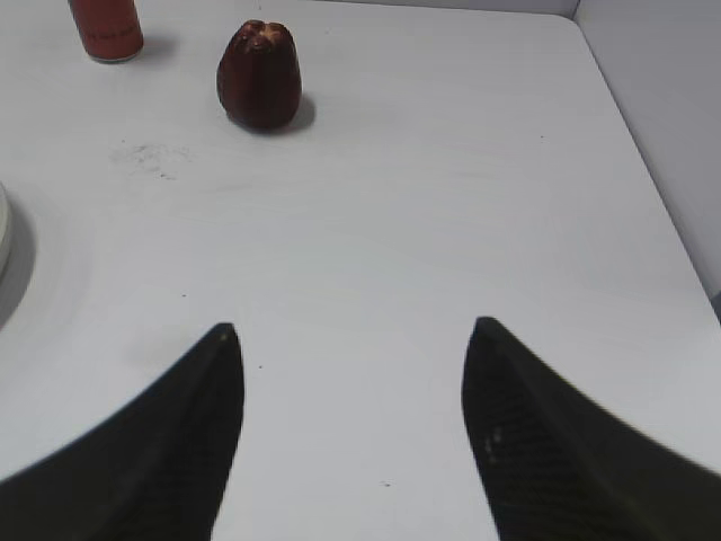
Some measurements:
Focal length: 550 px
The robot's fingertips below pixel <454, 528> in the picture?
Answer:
no
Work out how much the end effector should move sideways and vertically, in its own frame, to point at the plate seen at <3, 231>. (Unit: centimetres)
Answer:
left: 22.9; down: 6.8
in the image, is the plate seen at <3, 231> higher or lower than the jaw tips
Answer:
higher
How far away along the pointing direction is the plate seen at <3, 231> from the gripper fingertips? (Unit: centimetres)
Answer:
24.7
